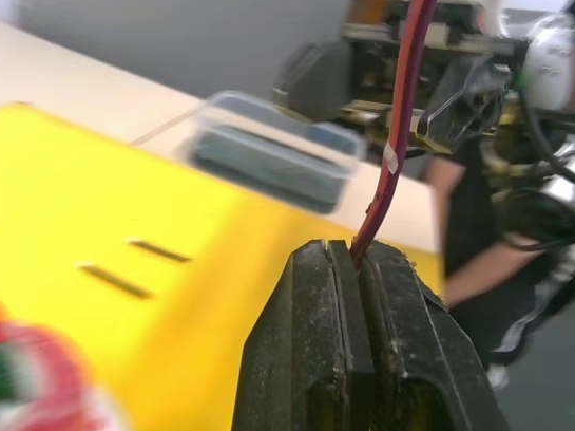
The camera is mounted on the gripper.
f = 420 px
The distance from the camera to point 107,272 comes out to 30.7 cm.
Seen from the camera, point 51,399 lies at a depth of 14.9 cm.
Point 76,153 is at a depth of 42.6 cm.
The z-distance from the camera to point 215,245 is 36.3 cm.
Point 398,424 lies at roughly 6.0 cm from the camera.
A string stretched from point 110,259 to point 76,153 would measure 16.3 cm.
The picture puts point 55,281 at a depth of 28.8 cm.
